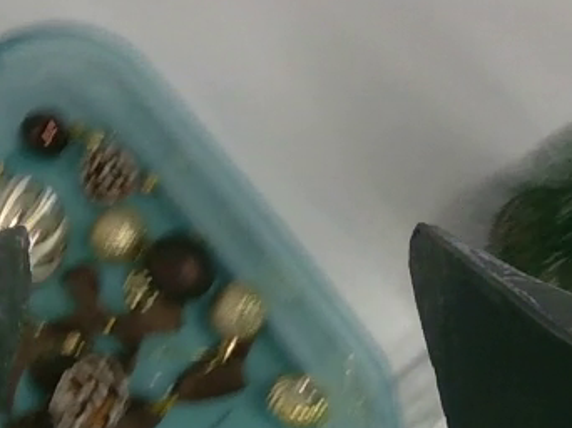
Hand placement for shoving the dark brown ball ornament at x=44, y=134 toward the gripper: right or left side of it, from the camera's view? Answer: Left
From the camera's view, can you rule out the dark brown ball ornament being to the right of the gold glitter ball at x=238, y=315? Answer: Yes
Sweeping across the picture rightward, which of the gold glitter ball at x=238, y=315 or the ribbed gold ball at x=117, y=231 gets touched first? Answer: The ribbed gold ball
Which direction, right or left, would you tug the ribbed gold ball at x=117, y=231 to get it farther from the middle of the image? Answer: Left
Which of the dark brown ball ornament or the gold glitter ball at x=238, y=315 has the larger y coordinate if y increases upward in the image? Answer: The dark brown ball ornament
